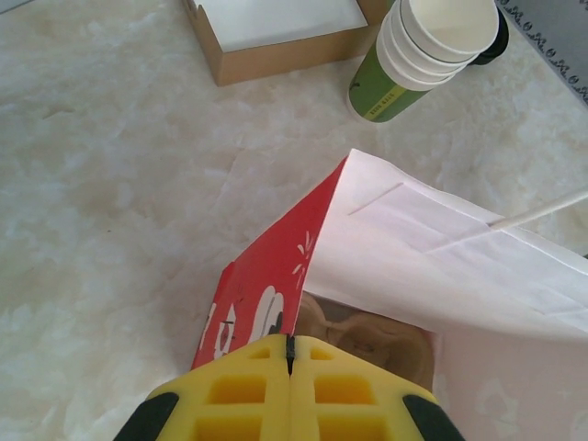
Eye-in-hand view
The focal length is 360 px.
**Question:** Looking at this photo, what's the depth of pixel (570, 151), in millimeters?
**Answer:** 519 mm

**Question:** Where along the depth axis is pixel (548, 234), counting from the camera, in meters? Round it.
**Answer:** 0.47 m

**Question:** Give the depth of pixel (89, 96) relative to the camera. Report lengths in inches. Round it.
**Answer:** 14 in

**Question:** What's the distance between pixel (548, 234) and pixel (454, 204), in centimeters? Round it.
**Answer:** 45 cm

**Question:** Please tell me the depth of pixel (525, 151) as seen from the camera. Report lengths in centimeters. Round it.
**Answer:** 50 cm

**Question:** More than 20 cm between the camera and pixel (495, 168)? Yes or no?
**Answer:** Yes

